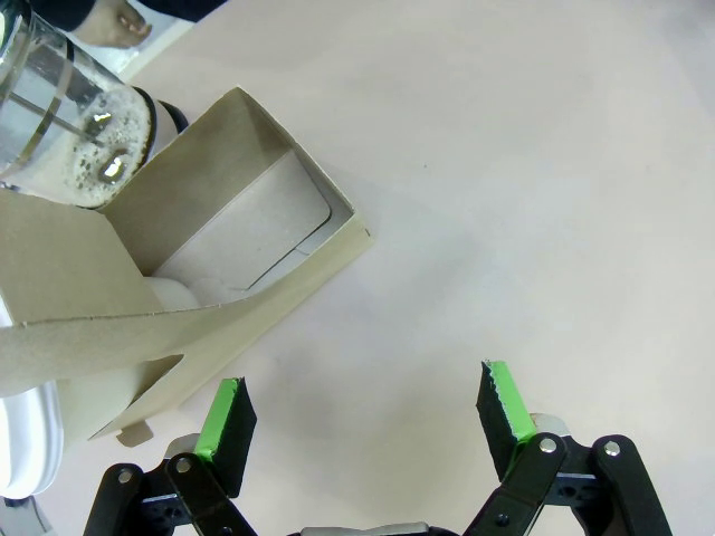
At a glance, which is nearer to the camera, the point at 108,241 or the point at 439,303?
the point at 108,241

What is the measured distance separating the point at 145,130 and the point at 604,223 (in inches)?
11.22

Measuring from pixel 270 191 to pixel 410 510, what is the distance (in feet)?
0.749

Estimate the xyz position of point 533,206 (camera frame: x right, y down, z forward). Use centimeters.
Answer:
(11.0, -4.3, 23.6)

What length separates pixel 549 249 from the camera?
232mm

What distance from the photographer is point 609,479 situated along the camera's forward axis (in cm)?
7.4

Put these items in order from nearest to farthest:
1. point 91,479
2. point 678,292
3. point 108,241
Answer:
1. point 108,241
2. point 678,292
3. point 91,479

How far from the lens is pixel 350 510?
235 mm

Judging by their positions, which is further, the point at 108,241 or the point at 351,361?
the point at 351,361

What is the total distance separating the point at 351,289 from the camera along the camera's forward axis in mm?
246

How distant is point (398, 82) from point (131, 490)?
266 mm

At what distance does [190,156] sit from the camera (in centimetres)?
19.2

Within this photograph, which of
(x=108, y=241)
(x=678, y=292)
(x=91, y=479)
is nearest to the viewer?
(x=108, y=241)

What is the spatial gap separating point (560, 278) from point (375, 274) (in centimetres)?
11.6

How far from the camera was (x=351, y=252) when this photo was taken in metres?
0.225

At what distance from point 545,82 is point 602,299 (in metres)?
0.153

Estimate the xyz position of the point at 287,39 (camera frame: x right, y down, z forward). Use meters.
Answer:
(-0.052, -0.175, 0.265)

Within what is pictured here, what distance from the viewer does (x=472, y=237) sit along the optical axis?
239mm

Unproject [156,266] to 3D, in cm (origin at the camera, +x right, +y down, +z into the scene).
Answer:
(-14.0, -0.5, 26.0)

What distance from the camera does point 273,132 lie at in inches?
8.62

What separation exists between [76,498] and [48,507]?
6.0cm

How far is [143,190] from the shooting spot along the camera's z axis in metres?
0.187

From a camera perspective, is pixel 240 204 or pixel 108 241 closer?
pixel 108 241
